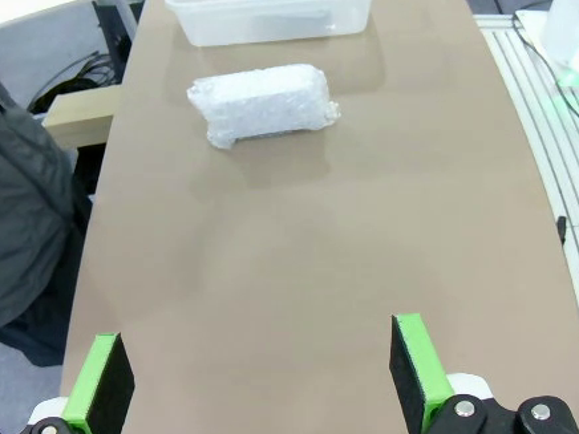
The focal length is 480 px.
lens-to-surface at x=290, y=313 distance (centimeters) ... 51.9
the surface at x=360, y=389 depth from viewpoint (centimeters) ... 47.1
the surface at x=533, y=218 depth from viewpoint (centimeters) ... 55.1
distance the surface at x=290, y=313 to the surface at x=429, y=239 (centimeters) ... 18.3
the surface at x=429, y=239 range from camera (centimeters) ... 55.0
